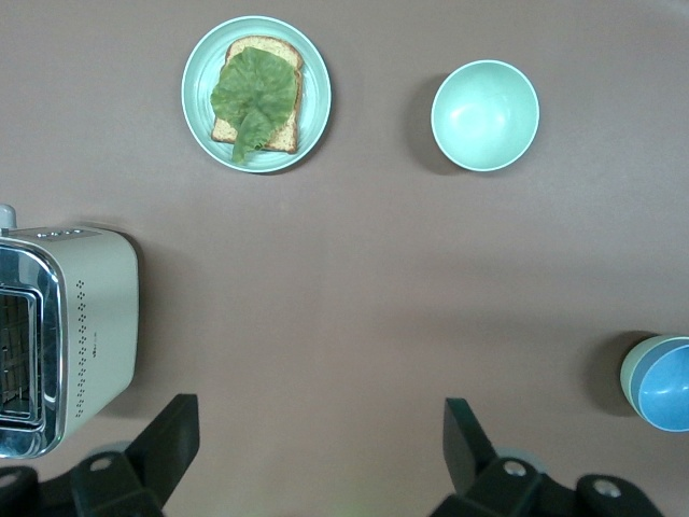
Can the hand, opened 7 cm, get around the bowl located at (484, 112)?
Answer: no
